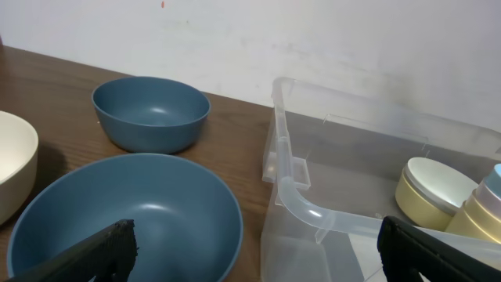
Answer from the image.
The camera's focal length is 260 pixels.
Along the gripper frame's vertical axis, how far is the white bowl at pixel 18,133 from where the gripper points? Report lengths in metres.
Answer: down by 0.040 metres
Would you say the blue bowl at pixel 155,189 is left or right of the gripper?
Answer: left
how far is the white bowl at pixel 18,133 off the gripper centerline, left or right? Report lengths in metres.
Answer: left by 0.254 metres
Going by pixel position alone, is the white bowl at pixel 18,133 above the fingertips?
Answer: yes
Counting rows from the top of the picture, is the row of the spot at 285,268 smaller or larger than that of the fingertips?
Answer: larger
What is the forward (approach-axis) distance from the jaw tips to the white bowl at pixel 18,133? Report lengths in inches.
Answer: 7.0 inches
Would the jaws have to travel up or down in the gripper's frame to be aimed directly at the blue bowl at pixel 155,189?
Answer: down
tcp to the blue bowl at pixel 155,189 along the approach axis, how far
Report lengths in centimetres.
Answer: 16.2 centimetres
